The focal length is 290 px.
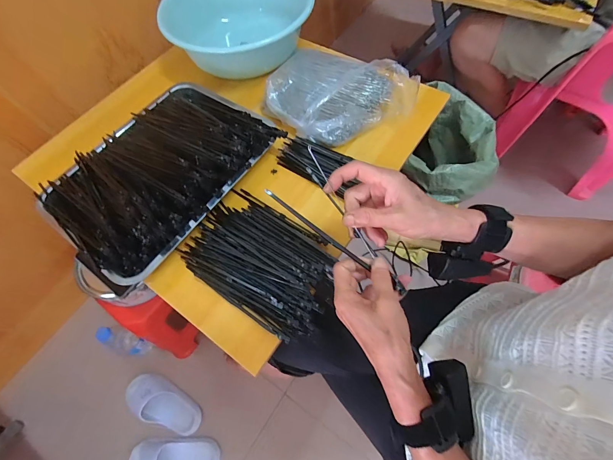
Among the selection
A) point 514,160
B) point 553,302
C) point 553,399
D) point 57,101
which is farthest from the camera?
point 514,160

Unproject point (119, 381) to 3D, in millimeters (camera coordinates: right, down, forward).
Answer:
(-632, 510, 959)

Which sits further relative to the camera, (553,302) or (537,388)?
(553,302)

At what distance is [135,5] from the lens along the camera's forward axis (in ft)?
2.121

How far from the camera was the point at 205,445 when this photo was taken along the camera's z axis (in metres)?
0.754

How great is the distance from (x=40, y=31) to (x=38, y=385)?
3.043 ft

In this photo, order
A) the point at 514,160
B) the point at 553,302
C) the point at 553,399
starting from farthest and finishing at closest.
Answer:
the point at 514,160, the point at 553,302, the point at 553,399

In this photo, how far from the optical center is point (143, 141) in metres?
0.466

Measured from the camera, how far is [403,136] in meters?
0.552

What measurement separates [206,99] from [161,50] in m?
0.343

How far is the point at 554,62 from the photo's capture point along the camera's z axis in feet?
2.488

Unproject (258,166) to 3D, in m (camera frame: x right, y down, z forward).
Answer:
(-0.084, -0.110, 0.512)

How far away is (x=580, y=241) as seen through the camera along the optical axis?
0.308 metres

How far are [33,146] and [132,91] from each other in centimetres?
24.7

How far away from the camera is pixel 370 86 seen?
552mm

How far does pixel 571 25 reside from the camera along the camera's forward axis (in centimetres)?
67.5

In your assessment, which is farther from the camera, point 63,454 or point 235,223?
point 63,454

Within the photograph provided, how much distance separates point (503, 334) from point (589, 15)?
797mm

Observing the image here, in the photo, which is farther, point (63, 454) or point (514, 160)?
point (514, 160)

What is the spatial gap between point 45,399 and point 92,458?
223 mm

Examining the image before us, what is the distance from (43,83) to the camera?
57.5 cm

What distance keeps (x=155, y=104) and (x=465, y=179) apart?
0.665 metres

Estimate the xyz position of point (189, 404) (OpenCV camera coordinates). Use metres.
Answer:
(-0.318, 0.474, 0.779)
